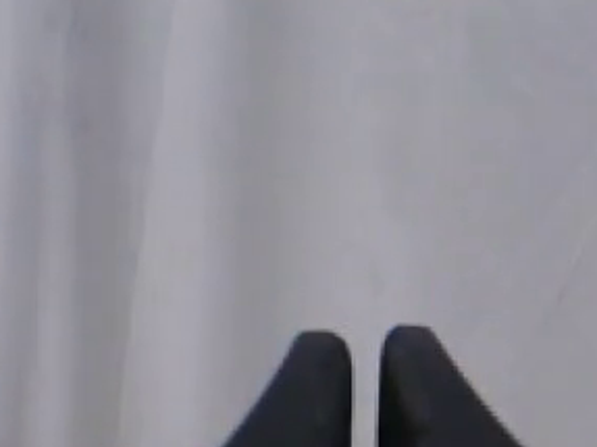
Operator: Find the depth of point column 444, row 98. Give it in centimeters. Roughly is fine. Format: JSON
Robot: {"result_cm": 73}
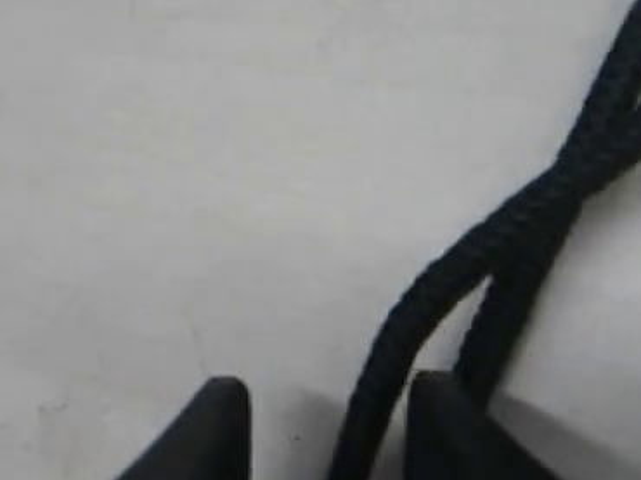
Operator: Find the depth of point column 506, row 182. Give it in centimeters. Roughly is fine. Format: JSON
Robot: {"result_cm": 14}
